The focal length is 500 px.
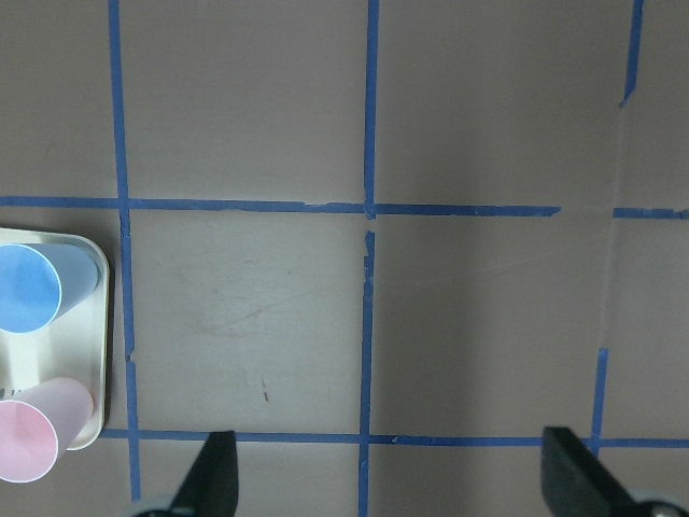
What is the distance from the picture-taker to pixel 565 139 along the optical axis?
0.476 metres

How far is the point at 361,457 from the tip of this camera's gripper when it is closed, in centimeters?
39.4

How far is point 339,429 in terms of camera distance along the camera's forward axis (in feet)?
1.706

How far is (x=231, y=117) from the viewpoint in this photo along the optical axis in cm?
47.4

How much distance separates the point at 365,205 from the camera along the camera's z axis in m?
0.485

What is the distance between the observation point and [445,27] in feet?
1.512

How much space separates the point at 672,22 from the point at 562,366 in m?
0.343

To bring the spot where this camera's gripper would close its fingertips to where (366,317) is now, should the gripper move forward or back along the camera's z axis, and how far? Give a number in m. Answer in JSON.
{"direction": "forward", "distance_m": 0.342}

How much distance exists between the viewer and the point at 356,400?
0.515m

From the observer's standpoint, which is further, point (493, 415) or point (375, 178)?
point (493, 415)

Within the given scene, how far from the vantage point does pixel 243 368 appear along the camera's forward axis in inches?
20.11

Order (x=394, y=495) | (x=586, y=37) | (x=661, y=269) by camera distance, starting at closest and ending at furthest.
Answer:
(x=586, y=37)
(x=661, y=269)
(x=394, y=495)

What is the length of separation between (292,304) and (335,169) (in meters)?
0.140

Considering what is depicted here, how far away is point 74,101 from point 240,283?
0.232 m

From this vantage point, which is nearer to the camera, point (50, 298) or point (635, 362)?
point (50, 298)

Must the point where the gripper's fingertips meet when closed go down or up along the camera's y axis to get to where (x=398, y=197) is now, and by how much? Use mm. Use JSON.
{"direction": "up", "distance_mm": 118}

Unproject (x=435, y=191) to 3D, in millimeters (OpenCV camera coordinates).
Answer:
(85, -67, 483)

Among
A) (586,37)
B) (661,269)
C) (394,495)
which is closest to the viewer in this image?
(586,37)

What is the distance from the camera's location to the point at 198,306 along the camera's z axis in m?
0.501

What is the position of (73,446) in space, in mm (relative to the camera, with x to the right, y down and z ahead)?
(-279, 190, 509)

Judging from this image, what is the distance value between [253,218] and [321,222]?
0.066 meters

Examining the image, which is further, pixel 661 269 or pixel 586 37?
pixel 661 269

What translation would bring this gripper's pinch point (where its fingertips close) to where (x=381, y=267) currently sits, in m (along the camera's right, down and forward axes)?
(0.021, -0.050, 0.334)

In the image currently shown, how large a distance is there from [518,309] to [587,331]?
0.244 ft

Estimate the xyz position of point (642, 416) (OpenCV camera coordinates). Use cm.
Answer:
(30.6, 16.2, 51.8)

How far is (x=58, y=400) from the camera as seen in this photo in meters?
0.461

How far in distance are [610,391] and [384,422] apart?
0.771 ft
